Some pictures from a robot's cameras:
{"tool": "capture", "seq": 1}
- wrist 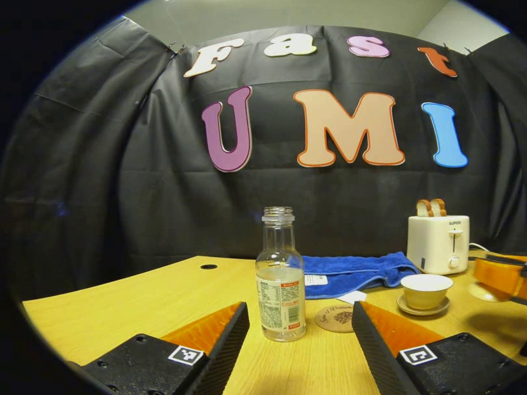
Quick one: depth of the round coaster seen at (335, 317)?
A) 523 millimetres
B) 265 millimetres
B
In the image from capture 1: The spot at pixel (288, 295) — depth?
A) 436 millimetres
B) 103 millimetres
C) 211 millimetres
C
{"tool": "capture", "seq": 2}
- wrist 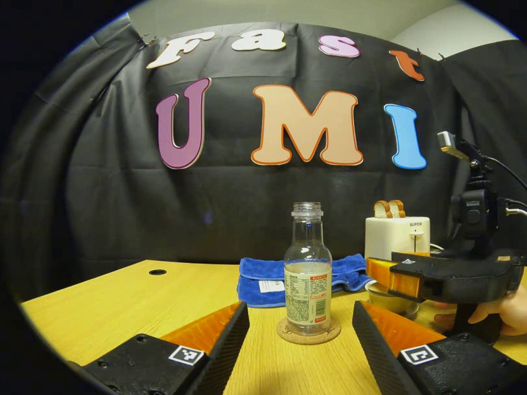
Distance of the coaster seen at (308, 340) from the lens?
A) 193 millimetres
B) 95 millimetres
A
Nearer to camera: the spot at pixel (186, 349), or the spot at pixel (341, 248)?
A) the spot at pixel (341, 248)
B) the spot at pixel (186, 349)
B
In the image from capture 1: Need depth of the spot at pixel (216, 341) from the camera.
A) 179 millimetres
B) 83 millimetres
B
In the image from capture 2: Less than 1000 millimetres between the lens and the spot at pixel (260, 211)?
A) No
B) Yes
B
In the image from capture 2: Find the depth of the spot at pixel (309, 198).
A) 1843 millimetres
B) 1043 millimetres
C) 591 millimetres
C
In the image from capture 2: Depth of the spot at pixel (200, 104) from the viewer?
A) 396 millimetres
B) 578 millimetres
B
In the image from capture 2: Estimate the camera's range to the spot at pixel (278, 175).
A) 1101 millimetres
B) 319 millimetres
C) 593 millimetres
C
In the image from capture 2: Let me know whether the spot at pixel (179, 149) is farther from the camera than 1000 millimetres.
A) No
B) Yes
A
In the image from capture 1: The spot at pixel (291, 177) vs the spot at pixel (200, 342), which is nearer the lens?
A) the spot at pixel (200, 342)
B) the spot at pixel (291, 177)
A
